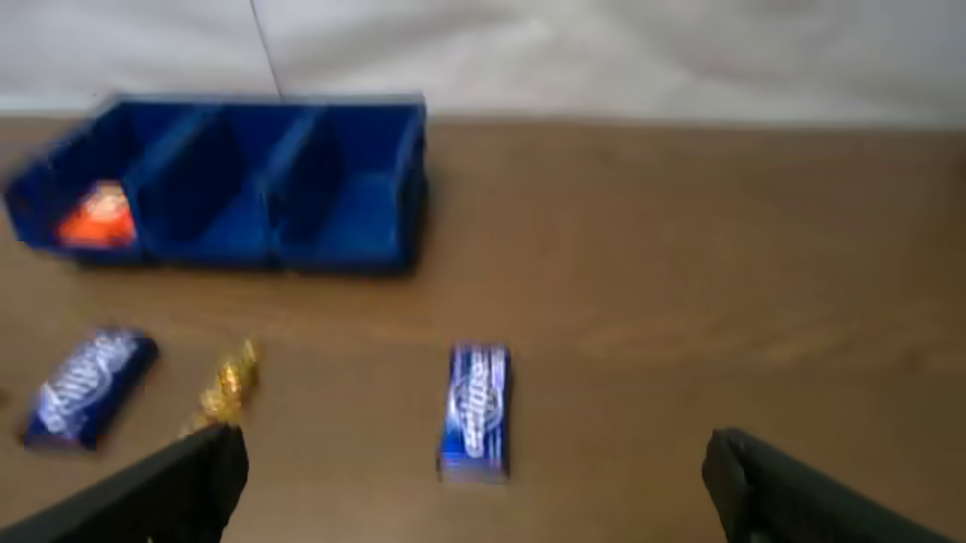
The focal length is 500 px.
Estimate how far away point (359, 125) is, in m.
0.462
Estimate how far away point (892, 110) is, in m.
0.562
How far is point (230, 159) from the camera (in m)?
0.463
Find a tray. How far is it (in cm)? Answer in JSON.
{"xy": [266, 183], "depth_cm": 35.0}
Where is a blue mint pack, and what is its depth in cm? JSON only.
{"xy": [477, 398], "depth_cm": 27.4}
